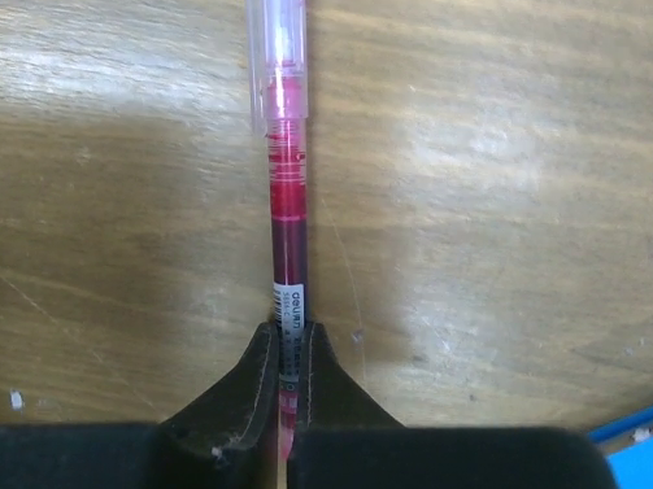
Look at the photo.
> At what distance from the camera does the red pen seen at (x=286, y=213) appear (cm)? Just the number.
12.9
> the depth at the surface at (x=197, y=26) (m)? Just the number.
0.131
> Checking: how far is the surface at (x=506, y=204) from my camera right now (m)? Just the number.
0.140
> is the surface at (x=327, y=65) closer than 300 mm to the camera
yep
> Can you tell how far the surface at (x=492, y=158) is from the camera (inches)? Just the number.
5.4
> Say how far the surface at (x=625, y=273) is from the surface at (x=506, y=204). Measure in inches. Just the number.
1.6
